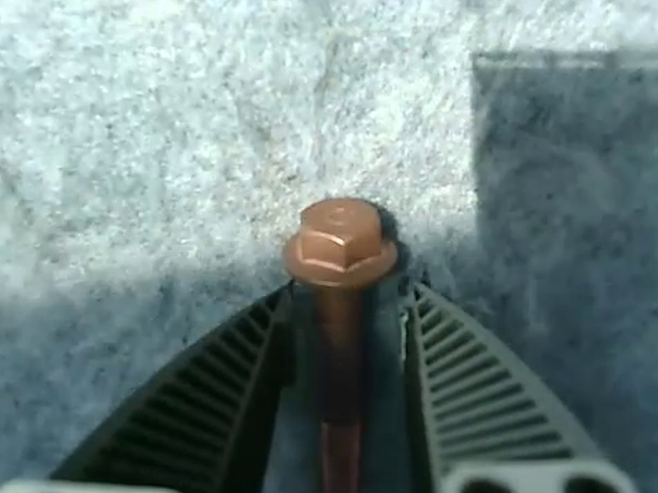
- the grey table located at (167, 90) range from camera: 10.7 centimeters
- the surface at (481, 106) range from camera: 10.6 centimeters
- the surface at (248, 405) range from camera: 9.7 centimeters
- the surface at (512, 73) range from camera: 10.3 centimeters
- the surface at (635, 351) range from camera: 12.6 centimeters
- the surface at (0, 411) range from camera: 14.1 centimeters
